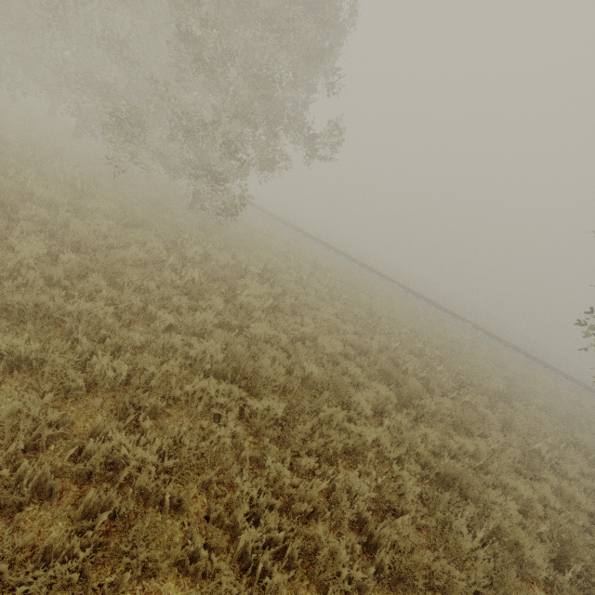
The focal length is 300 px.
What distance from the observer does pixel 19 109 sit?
16.5 metres

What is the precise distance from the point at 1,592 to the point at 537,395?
2006 cm

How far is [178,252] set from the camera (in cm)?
982

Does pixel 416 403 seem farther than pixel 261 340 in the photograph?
Yes

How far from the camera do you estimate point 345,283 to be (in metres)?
16.5

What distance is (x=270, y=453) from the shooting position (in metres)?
4.19

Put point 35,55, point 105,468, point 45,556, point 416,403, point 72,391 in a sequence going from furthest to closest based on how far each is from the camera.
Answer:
point 35,55, point 416,403, point 72,391, point 105,468, point 45,556

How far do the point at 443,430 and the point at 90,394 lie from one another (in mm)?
6873

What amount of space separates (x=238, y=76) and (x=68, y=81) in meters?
9.17

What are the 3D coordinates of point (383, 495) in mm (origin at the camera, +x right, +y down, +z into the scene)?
(1305, 2999, 4516)

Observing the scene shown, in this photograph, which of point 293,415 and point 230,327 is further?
point 230,327

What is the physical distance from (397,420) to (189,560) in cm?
505

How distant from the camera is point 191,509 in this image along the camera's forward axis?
10.3ft

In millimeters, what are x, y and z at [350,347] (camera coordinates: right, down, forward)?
(1571, 1488, 8898)

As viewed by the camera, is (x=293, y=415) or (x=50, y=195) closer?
(x=293, y=415)

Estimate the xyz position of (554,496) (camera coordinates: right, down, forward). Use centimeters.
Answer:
(555, 431, 643)

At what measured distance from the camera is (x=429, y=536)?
465cm

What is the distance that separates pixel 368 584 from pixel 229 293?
21.8 feet

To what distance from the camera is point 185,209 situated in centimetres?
1494

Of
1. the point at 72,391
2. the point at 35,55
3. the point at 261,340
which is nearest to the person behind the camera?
the point at 72,391

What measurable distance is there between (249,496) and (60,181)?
11.6 meters

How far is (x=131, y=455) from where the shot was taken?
327 cm

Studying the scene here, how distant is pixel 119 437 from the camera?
3.30 meters
